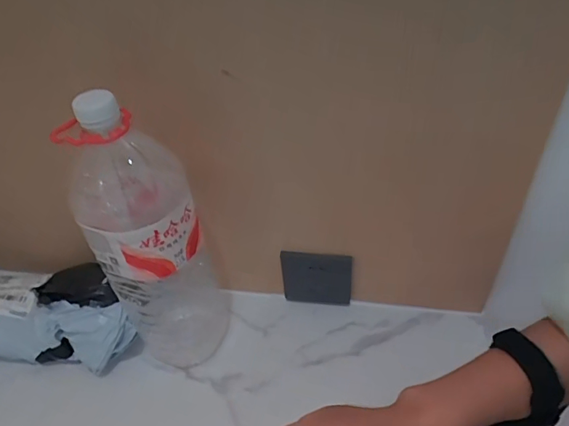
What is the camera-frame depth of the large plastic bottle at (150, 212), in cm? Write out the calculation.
Edges: (78, 94), (210, 357)
Physical size across the line of sight ~ 30.4 cm
Size in pixels = sqrt((210 - 78)**2 + (357 - 94)**2) = 294 px
Focal length ~ 440 px
Depth = focal length * physical size / size in pixels = 440 * 30.4 / 294 = 45.5 cm
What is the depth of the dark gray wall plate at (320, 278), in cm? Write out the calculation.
Edges: (282, 278), (352, 278)
Physical size across the line of sight ~ 8.7 cm
Size in pixels = 352 - 282 = 70 px
Depth = focal length * physical size / size in pixels = 440 * 8.7 / 70 = 54.7 cm
